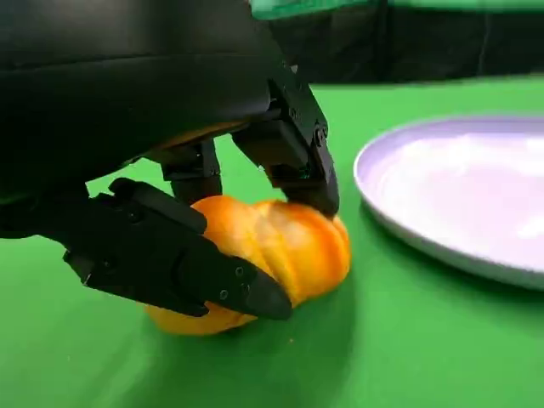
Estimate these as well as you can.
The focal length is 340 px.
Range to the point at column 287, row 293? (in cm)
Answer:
13.8 cm.
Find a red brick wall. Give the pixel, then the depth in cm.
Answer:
No red brick wall in this image.
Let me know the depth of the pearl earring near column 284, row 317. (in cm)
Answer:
Not visible.
